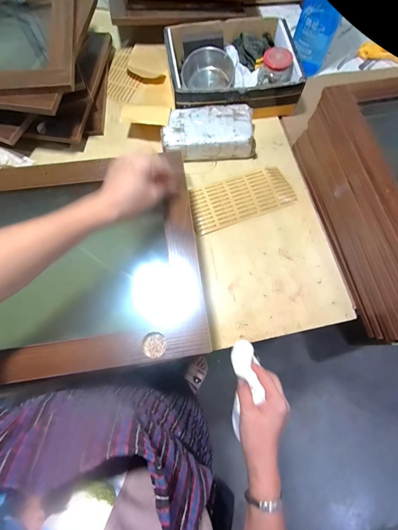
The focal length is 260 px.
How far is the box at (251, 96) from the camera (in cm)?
63.2
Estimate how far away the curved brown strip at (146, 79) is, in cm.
69.2
